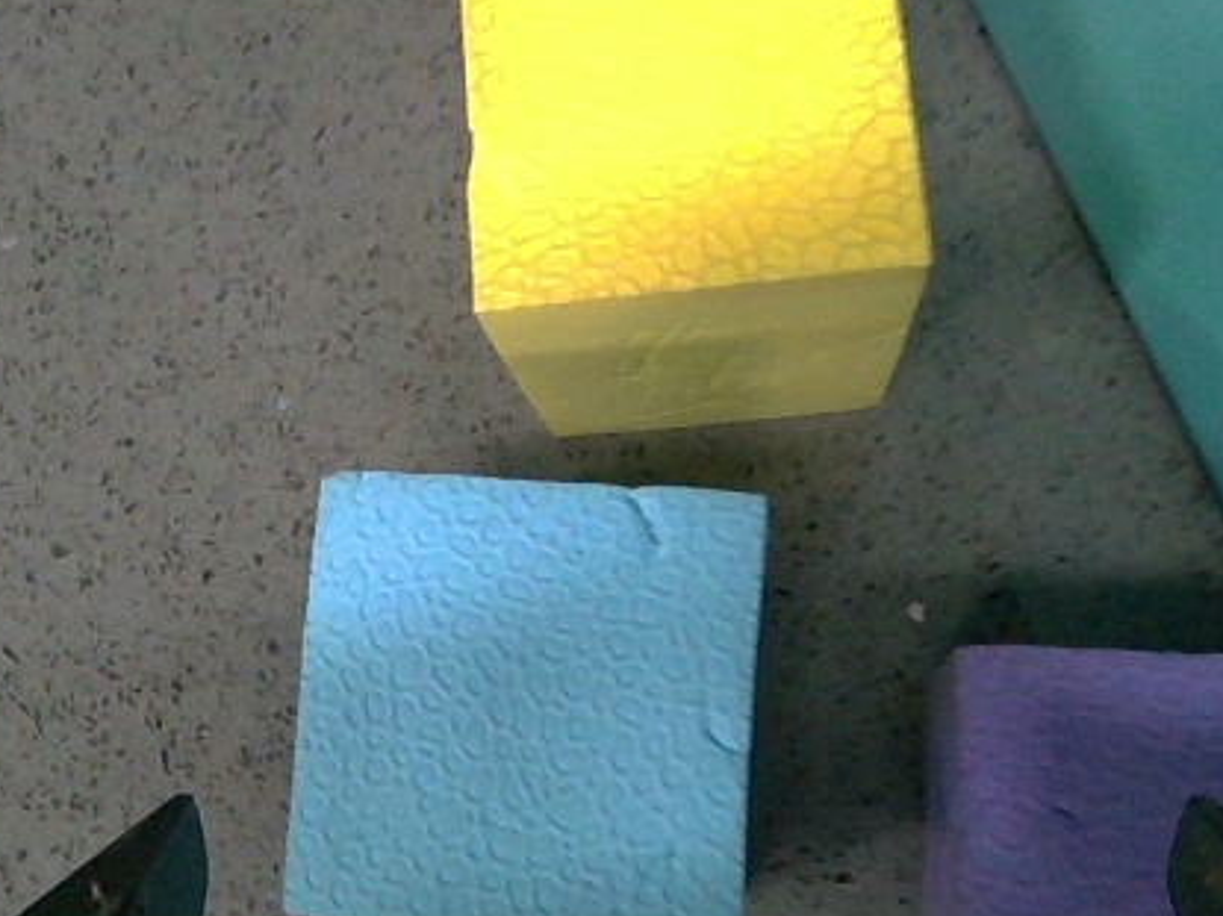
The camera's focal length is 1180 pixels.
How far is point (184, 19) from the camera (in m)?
0.236
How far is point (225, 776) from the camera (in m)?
0.210
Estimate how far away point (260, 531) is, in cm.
21.6
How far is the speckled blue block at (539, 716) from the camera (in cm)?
14.8
